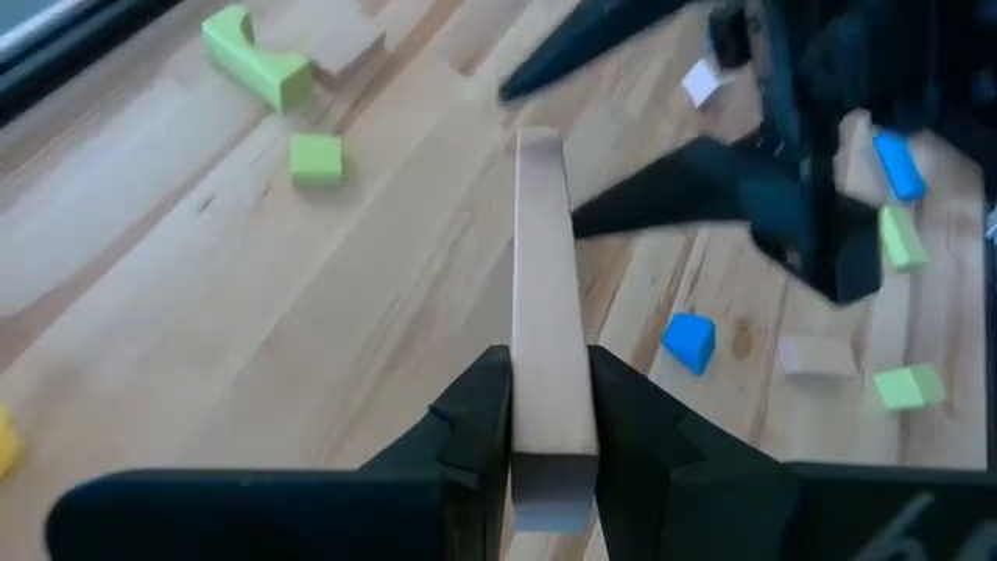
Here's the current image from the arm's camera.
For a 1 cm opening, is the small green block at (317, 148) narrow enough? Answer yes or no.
No.

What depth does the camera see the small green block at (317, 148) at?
32.0 cm.

